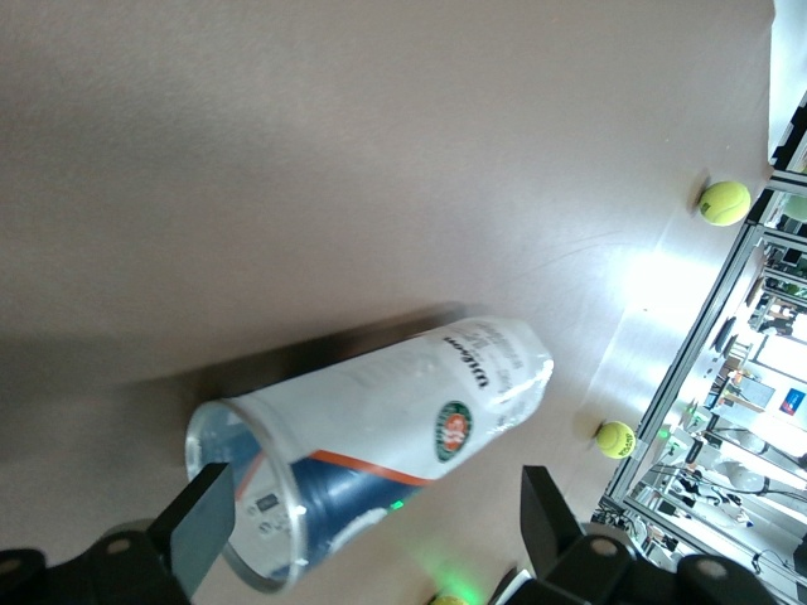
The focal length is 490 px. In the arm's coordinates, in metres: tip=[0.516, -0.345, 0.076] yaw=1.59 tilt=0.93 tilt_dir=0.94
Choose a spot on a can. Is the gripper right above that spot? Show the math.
Can: at (380, 435)
Where the gripper would land: (324, 449)
Error right in the image ≈ 0.025 m
Error up in the image ≈ -0.010 m (as if seen from straight overhead; perspective puts the point's pixel above the landing spot)
Image right, in the arm's axes = (cos(yaw), sin(yaw)) = (cos(1.59), sin(1.59)) = (-0.019, 1.000)
Image up, in the arm's axes = (-sin(yaw), cos(yaw)) = (-1.000, -0.019)
Move = error right × image right + error up × image up = 0.025 × (-0.019, 1.000) + (-0.010) × (-1.000, -0.019) = (0.010, 0.025) m
Goal = tip + move = (0.516, -0.345) + (0.010, 0.025) = (0.526, -0.320) m
Length of the move = √(0.010² + 0.025²) = 0.027 m
Lined up (within 0.02 m)? 0.027 ≥ 0.02, so no
